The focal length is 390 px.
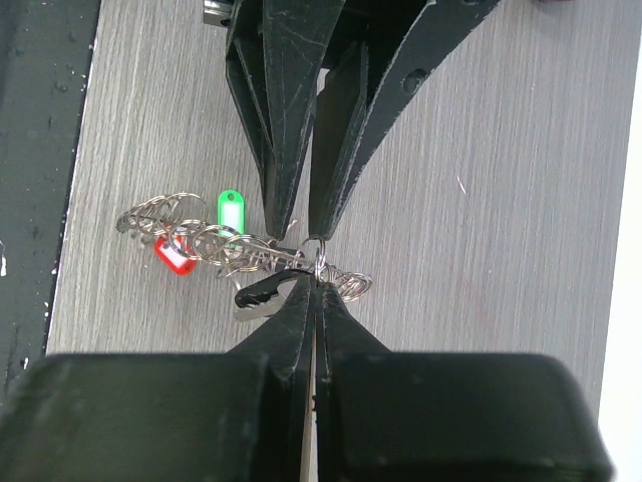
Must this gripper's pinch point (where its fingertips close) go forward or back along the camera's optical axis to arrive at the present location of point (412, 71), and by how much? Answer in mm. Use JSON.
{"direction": "back", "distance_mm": 23}

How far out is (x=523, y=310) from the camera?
0.498 meters

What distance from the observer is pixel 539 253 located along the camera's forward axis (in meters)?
0.509

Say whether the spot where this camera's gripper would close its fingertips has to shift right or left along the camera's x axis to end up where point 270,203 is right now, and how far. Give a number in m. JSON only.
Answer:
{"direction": "left", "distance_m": 0.018}

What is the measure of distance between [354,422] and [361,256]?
1.182ft

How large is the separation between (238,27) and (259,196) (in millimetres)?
210

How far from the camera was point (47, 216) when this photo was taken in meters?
0.276

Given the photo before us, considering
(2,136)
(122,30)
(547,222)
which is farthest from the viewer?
(547,222)

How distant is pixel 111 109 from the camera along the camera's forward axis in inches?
11.46

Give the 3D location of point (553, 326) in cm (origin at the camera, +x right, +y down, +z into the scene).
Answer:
(31.1, 11.6, 52.6)

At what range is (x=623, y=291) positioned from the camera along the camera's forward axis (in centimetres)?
59.2

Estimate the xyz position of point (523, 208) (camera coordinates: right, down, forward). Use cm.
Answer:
(25.3, -4.1, 49.3)

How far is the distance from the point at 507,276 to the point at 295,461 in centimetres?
47.3

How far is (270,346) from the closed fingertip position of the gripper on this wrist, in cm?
6.8

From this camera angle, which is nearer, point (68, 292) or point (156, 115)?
point (68, 292)

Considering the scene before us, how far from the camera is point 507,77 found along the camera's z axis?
473 mm

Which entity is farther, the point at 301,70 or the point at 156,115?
the point at 156,115

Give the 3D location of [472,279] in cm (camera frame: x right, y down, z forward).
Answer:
(17.6, 4.6, 45.8)

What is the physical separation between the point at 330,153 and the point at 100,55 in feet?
0.768

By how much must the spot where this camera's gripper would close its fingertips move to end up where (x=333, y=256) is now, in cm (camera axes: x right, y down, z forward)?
(1.3, -0.3, 22.8)

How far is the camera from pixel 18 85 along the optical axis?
26.6 centimetres

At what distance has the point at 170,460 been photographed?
0.095 ft

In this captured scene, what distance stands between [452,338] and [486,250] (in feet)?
0.367

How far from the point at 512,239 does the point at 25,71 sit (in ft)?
1.652

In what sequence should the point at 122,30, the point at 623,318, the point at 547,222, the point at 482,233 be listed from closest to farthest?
the point at 122,30 → the point at 482,233 → the point at 547,222 → the point at 623,318

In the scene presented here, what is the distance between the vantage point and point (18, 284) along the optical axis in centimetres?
27.0

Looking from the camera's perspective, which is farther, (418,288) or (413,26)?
(418,288)
